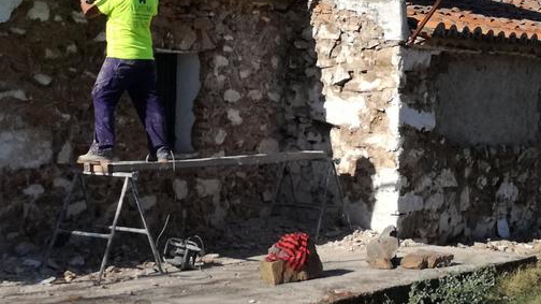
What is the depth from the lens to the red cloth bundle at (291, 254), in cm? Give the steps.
Edge pixels: (267, 253), (311, 253)
Physical span across the line of sight ≈ 32.5 cm
Span in pixels = 311 − 267 = 44 px
Focal length ≈ 1030 px
Distance = focal length × physical span ÷ span in pixels = 1030 × 32.5 ÷ 44 = 760.8 cm
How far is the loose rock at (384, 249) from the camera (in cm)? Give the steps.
Edge pixels: (390, 225), (389, 268)
Physical span across the line of sight ≈ 34.4 cm
Span in pixels = √((390 − 389)² + (268 − 225)²) = 43 px
Distance = focal length × physical span ÷ span in pixels = 1030 × 34.4 ÷ 43 = 824.0 cm
